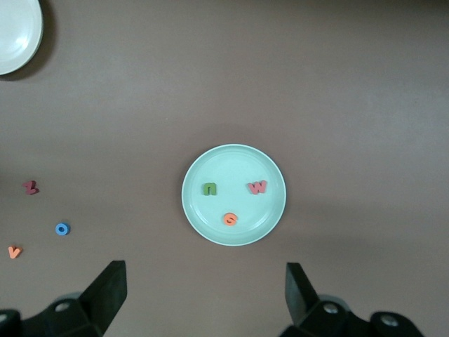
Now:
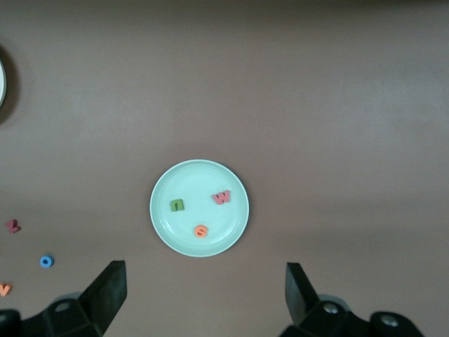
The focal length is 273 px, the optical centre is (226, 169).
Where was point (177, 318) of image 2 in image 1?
[192, 304]
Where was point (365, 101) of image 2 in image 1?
[421, 108]
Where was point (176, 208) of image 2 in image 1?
[208, 192]
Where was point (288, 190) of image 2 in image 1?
[326, 189]
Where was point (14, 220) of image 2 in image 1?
[33, 181]
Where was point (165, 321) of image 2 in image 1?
[178, 305]
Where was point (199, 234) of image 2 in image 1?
[228, 222]
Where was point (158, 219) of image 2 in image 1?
[188, 201]
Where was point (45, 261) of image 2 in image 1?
[61, 228]
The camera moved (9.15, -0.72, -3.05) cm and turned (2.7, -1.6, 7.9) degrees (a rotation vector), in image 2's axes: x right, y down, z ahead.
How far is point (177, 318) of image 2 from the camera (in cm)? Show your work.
Match in image 1: (192, 304)
Lens distortion: small
Without the rotation = (192, 304) rotated by (-2.7, 1.6, -7.9) degrees = (219, 323)
Parallax in x = 219 - 177 = 42 px
Pixels from centre = 219 - 226 = -7 px
Depth = (focal length × move right - pixels from centre × move ahead) / parallax = (273 × 9.15 - (-7) × (-3.05)) / 42 = (2497.95 - 21.35) / 42 = 2476.6 / 42 = 59.0 cm
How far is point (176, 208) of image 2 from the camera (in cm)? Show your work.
Match in image 1: (208, 192)
Lens distortion: small
Without the rotation = (208, 192) rotated by (-2.7, 1.6, -7.9) degrees = (220, 207)
Parallax in x = 220 - 176 = 44 px
Pixels from centre = 220 - 226 = -6 px
Depth = (focal length × move right - pixels from centre × move ahead) / parallax = (273 × 9.15 - (-6) × (-3.05)) / 44 = (2497.95 - 18.3) / 44 = 2479.65 / 44 = 56.4 cm
